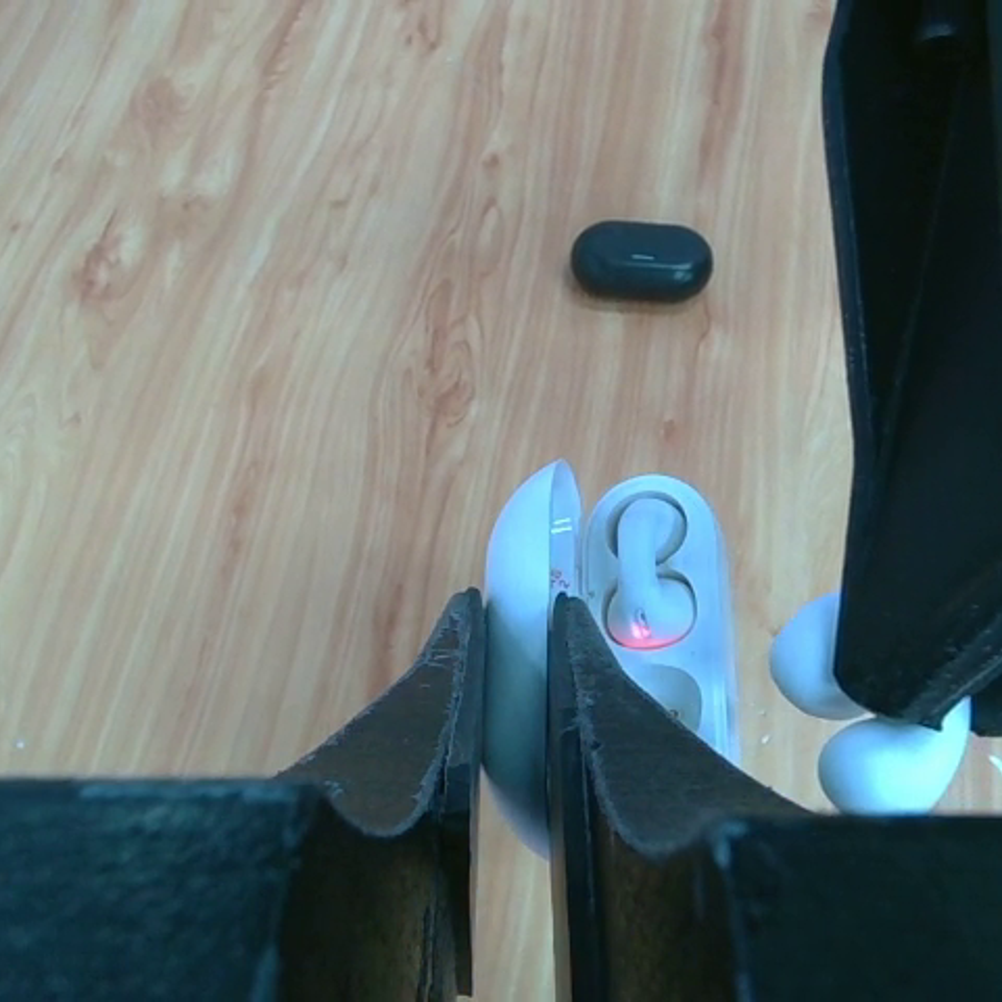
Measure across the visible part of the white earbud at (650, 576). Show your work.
Physical size ≈ 2.7 cm
Edge pixels: (650, 497), (650, 648)
Size in the image = 648 - 497 = 151 px
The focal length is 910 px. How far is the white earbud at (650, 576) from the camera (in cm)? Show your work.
Distance = focal length · physical size / size in the image = 910 · 2.7 / 151 = 16.3 cm
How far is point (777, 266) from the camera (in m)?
0.445
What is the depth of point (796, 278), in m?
0.442
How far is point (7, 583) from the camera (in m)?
0.384
